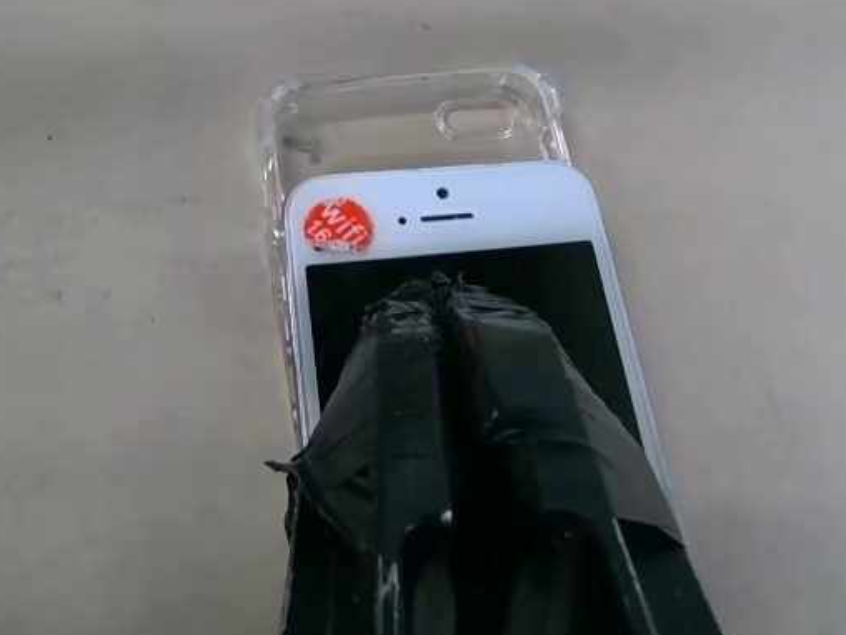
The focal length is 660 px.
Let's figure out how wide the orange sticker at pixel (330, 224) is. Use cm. Around 1.2 centimeters.
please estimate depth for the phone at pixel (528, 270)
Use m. Around 0.115 meters.
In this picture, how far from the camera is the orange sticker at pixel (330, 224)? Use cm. Around 11.2 centimeters.
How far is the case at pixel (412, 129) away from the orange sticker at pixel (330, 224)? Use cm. Around 2.9 centimeters.
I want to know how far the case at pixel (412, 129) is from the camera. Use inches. Around 5.1 inches.
